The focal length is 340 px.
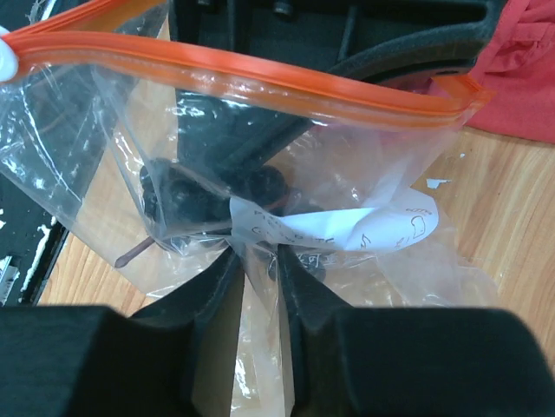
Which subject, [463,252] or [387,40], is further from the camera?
[463,252]

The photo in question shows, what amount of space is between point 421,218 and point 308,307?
0.281 ft

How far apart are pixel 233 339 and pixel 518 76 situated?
0.813 ft

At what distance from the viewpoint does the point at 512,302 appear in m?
0.238

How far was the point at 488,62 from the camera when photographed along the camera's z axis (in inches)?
8.47

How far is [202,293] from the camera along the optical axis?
3.47 inches

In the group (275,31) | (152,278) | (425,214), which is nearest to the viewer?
(275,31)

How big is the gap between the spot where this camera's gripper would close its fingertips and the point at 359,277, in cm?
11.5

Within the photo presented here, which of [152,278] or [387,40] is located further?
[152,278]

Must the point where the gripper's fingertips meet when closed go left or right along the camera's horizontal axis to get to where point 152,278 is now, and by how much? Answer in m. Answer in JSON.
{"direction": "left", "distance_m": 0.080}

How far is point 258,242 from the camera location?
13.7 centimetres

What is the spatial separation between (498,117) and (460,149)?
0.030 metres

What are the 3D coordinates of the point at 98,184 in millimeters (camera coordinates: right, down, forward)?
(-127, -16, 241)

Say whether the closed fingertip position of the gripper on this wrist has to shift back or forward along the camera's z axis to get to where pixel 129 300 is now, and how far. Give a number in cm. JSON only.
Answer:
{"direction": "forward", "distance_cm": 8.9}

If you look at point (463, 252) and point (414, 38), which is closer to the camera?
point (414, 38)

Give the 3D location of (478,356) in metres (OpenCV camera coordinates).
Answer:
(0.019, 0.014, 0.031)

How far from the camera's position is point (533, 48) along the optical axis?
0.689 feet

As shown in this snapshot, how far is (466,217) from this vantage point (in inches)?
9.43

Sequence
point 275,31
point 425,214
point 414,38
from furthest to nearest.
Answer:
point 425,214, point 275,31, point 414,38

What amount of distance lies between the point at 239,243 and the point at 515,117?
0.692 feet

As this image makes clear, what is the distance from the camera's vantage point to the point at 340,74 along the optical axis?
9.9 cm

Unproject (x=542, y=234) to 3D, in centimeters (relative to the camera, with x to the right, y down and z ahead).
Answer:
(19.2, 2.0, 23.9)

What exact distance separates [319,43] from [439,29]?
1.46 inches

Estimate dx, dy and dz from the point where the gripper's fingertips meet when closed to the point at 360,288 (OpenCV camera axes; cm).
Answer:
(6.7, 3.9, 8.9)

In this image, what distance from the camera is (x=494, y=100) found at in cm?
22.2

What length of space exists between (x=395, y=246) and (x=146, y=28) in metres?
0.228

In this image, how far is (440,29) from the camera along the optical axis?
0.085 m
